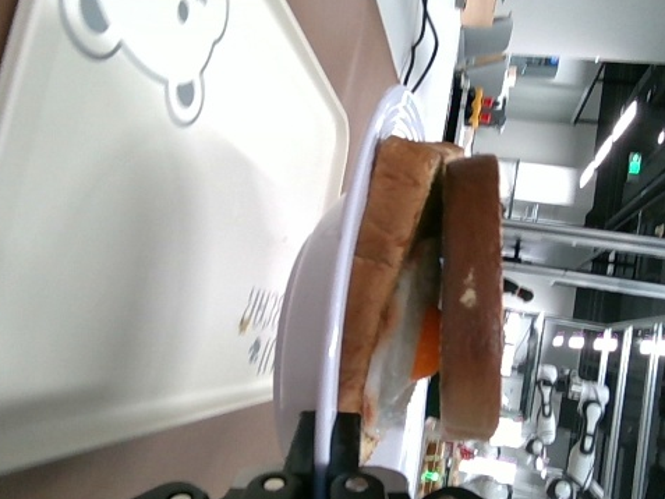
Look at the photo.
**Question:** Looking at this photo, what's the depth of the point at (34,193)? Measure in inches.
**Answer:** 7.9 in

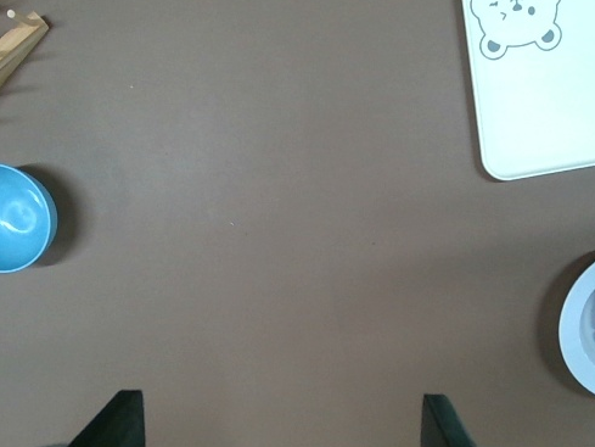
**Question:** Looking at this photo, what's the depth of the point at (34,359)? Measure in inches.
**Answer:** 26.1 in

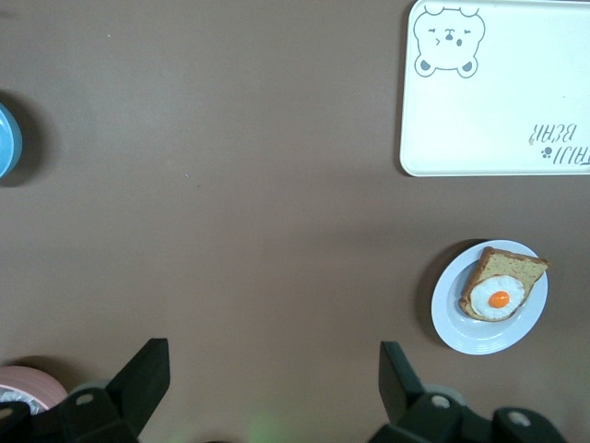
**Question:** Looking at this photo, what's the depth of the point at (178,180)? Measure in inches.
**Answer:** 21.7 in

